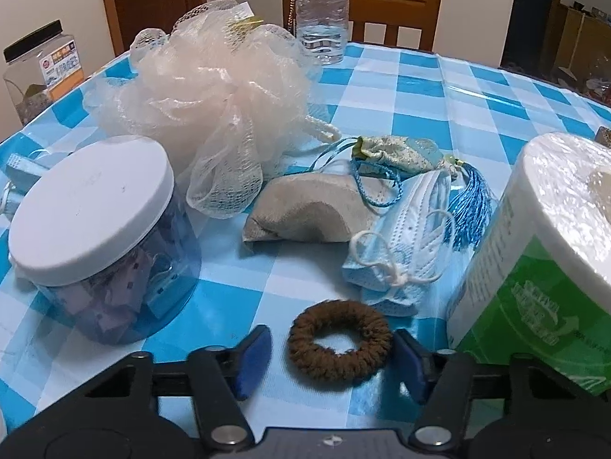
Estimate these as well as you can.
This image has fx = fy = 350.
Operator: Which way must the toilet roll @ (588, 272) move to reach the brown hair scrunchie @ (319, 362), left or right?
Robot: Left.
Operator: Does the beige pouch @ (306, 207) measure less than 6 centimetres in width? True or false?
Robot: True.
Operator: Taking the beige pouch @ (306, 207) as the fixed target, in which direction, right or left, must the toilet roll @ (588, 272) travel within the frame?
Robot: Left.
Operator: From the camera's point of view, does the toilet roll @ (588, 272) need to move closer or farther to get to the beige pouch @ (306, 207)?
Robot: Farther.
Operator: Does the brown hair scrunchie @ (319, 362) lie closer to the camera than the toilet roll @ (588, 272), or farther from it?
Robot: Farther.
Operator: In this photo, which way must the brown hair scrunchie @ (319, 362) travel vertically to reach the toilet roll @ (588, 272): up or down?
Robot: Up.
